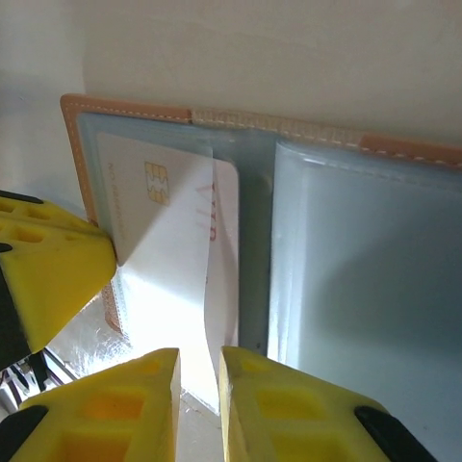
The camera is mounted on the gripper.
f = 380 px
In the wrist camera image, what side-to-side and up-down translation aligns the tool tip with the pale credit card at pixel (164, 226)?
Options: left 0.4 inches, then down 0.9 inches | left 0.4 inches, then up 0.9 inches
-> left 0.4 inches, then up 0.9 inches
What forward distance along the approach axis separates the fingertips from the pale credit card at pixel (164, 226)?
Options: 2.5 inches | 1.2 inches | 5.4 inches
-> 1.2 inches
